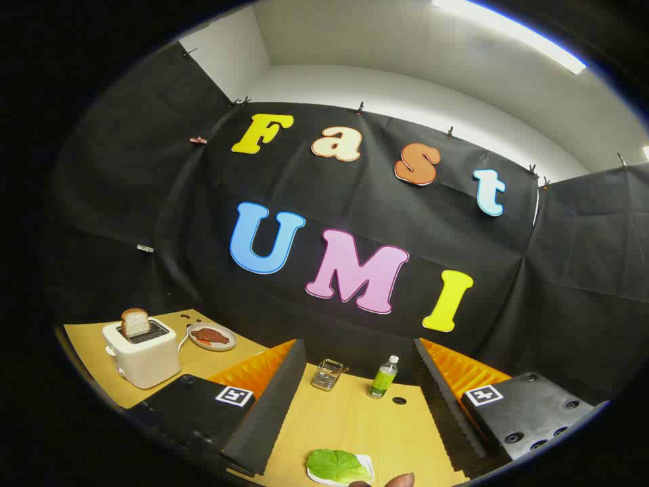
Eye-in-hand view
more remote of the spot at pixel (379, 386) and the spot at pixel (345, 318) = spot at pixel (345, 318)
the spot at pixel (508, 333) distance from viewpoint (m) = 0.63
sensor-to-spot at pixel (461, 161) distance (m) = 0.81
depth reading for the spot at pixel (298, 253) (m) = 0.88
